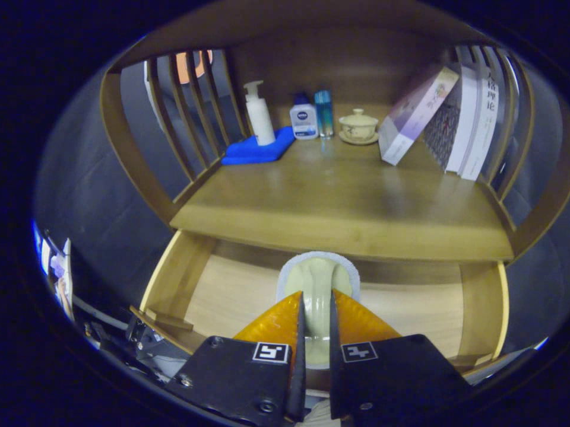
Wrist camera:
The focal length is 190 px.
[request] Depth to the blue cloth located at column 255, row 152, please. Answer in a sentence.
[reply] The picture puts the blue cloth located at column 255, row 152 at a depth of 0.369 meters.
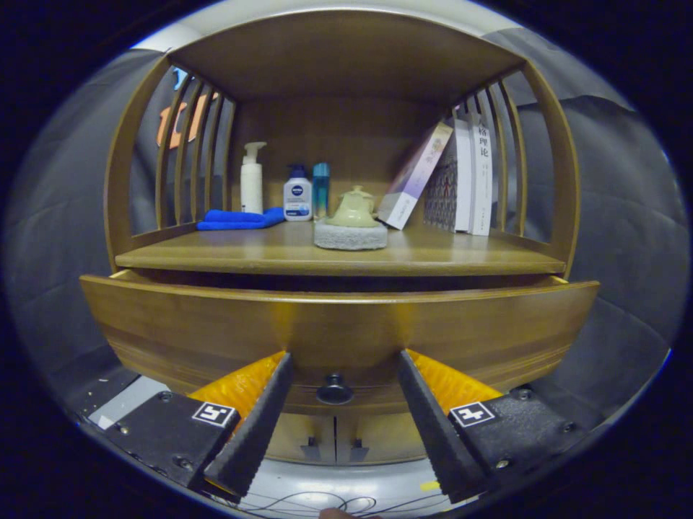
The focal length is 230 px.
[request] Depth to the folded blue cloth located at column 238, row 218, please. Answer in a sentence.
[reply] The picture puts the folded blue cloth located at column 238, row 218 at a depth of 0.362 meters.
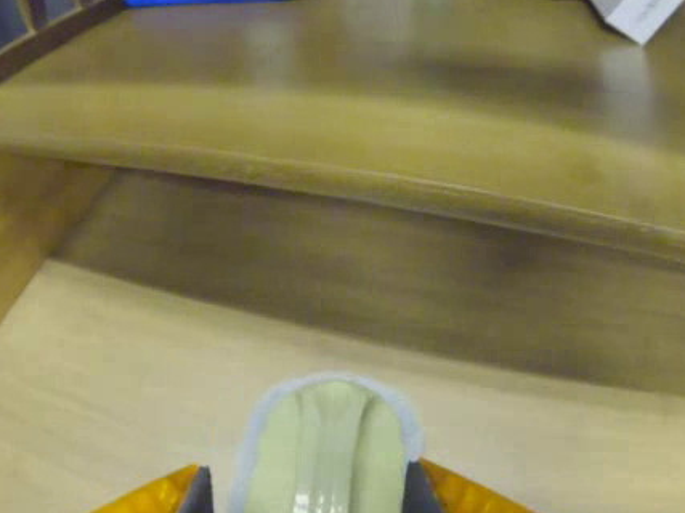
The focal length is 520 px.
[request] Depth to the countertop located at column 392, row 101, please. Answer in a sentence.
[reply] The picture puts the countertop located at column 392, row 101 at a depth of 0.191 meters.
